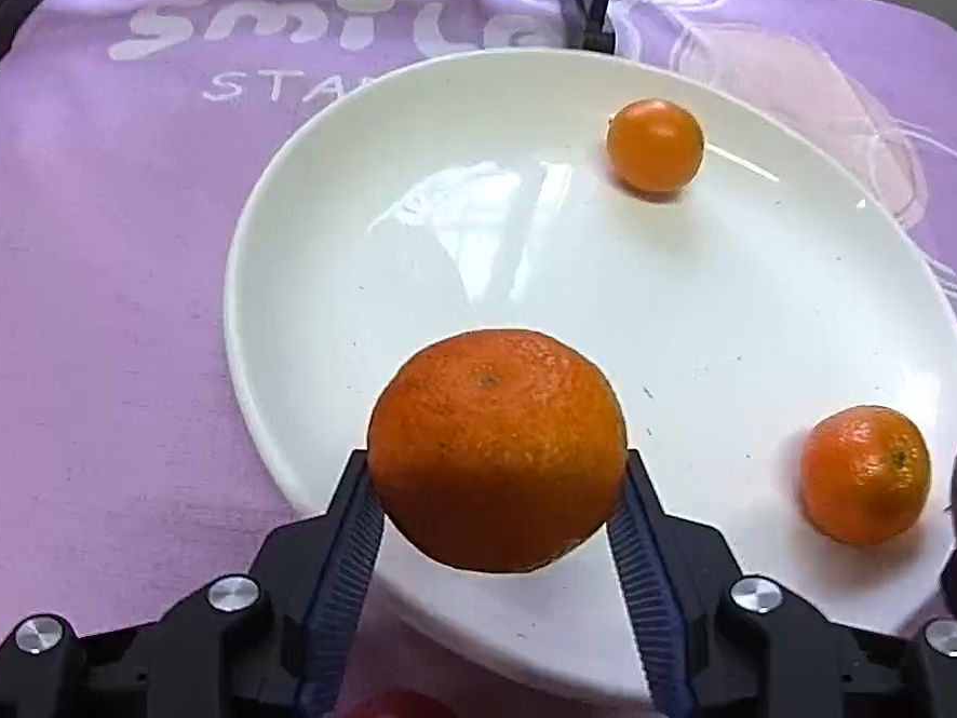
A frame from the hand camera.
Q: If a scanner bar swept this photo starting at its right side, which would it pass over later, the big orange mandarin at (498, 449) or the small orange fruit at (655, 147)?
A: the big orange mandarin
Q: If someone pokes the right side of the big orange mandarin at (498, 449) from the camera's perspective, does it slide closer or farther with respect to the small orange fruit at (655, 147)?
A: farther
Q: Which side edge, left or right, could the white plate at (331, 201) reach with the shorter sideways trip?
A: left
